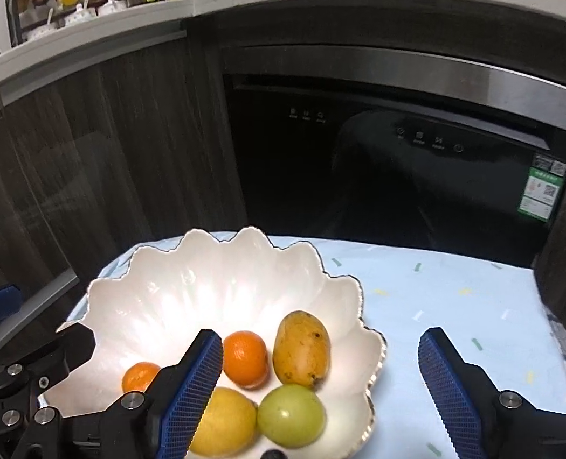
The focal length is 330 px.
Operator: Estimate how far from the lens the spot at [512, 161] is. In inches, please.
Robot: 12.6 inches
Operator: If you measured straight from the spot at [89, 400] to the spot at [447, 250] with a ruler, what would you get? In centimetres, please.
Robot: 49.6 centimetres
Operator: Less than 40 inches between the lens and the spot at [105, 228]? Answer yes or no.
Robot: yes
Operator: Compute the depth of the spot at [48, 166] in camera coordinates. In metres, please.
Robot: 0.428 metres
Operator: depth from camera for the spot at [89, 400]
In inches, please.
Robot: 9.0 inches
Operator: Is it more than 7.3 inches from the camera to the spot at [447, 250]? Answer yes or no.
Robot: yes
